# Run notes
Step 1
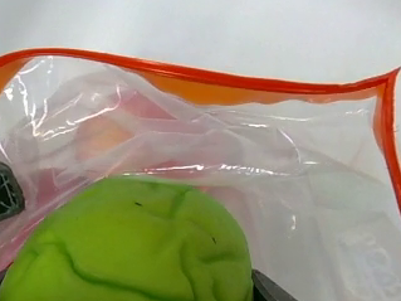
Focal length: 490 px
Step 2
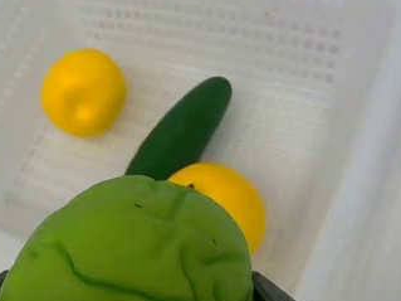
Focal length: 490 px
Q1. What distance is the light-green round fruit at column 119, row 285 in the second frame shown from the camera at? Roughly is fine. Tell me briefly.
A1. The depth is 97 millimeters.

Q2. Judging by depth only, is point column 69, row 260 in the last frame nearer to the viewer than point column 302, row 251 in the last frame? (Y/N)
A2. Y

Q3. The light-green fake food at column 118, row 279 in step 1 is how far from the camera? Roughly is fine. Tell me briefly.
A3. Roughly 98 millimeters from the viewpoint.

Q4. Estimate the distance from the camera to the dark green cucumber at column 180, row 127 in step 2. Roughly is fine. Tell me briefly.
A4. Somewhere near 382 millimeters.

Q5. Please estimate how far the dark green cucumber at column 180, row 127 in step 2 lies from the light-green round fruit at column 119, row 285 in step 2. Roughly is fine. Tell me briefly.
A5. It's about 288 millimeters.

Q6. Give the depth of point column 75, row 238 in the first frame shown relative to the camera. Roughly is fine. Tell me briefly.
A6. 103 millimeters or so.

